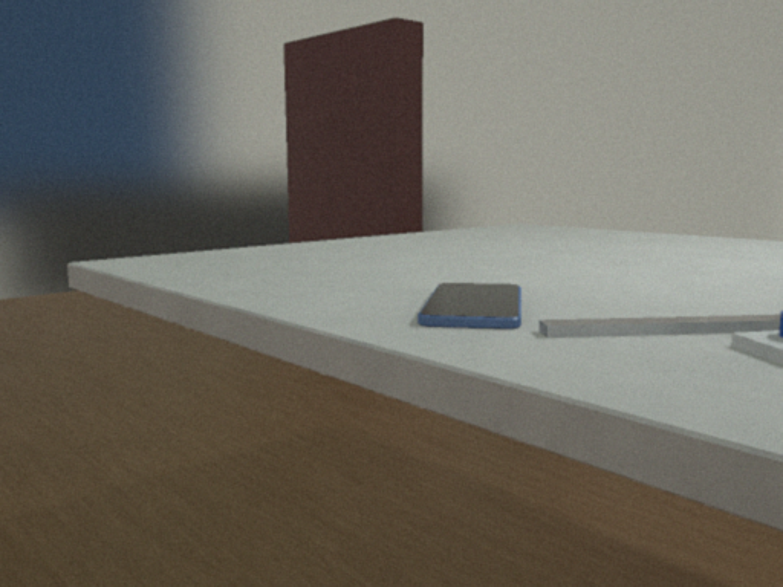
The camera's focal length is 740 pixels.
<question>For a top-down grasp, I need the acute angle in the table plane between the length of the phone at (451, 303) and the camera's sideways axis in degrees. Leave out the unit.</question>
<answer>80</answer>
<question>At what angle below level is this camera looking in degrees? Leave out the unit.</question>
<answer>10</answer>
